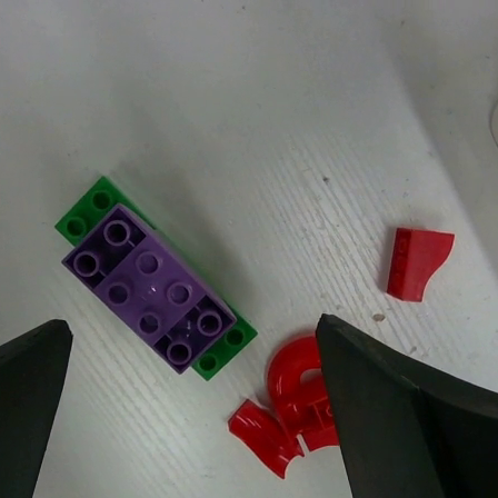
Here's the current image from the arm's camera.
Q1. The green base brick at column 102, row 195 left of the hand? Write 1 for yes and 0 for no.
A1. 1

Q2. To end up at the small red lego at column 421, row 250, should the green base brick at column 102, row 195 be nudged left or right?
A2. Right.

Q3. what move in the camera's directions, left/right, up/down and forward/back, gets the small red lego at column 421, row 250 to where the purple brick at column 125, row 264 is? Report lengths in millimeters.
A3. Left 123 millimeters; down 6 millimeters; back 27 millimeters.

